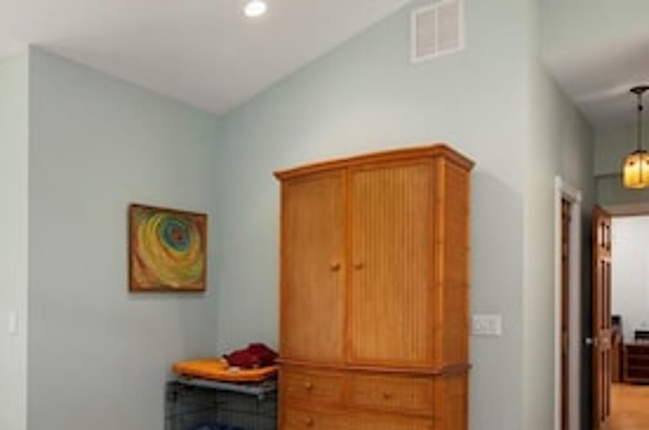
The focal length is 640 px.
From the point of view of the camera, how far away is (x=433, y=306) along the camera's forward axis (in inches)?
140

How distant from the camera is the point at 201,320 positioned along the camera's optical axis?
4929mm

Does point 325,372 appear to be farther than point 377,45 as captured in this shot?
No

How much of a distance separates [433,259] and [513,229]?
667 mm

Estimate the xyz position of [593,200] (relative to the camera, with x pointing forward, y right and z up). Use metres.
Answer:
(5.85, 2.27, 0.08)

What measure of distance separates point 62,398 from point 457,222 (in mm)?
2661

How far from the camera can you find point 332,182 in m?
3.98

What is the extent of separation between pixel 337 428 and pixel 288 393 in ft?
1.40

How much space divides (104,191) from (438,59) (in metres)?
2.34

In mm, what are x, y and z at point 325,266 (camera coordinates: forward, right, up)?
(3926, -13, -333)

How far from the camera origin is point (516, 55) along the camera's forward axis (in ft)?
13.3

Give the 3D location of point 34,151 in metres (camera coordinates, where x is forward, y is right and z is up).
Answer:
(3.82, -1.79, 0.38)

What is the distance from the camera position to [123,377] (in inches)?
166

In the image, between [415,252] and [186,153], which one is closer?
[415,252]

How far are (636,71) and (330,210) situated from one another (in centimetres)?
231

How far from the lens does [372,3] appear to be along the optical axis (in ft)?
14.3

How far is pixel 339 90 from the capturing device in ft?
15.4

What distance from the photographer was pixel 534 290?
161 inches

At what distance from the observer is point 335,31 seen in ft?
14.9

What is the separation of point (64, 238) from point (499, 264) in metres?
2.71

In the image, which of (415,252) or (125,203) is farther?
(125,203)
